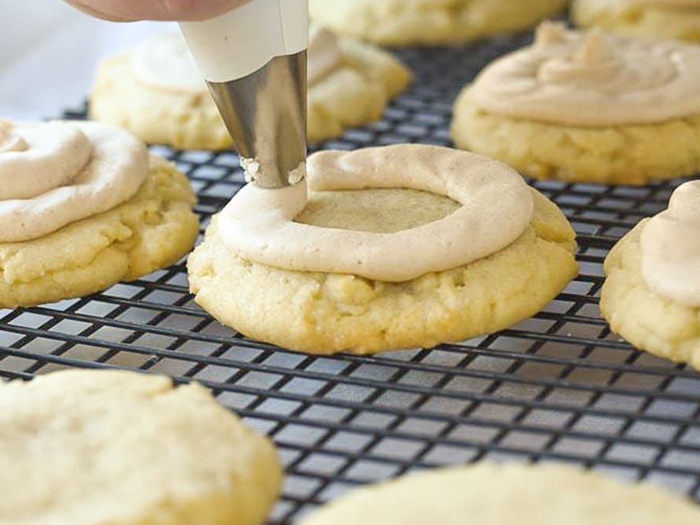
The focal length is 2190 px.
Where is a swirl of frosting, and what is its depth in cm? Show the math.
Pixel: (382, 250)
Endpoints: (218, 229), (530, 201)
Size in the image = √((530 − 218)² + (229 − 201)²) = 313 px
Real size ≈ 6.3 cm
Depth = focal length × real size / size in the image = 2190 × 6.3 / 313 = 44.1 cm
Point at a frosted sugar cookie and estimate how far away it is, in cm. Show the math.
Pixel: (385, 253)
Endpoints: (188, 271), (572, 236)
Size in the image = √((572 − 188)² + (271 − 236)²) = 386 px
Real size ≈ 7.7 cm
Depth = focal length × real size / size in the image = 2190 × 7.7 / 386 = 43.7 cm
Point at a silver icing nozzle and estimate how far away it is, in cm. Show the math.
Pixel: (269, 120)
Endpoints: (265, 63), (271, 189)
Size in the image = √((271 − 265)² + (189 − 63)²) = 126 px
Real size ≈ 2.4 cm
Depth = focal length × real size / size in the image = 2190 × 2.4 / 126 = 41.7 cm
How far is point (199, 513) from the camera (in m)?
0.36
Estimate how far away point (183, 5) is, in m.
0.38
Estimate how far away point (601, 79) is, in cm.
51.4
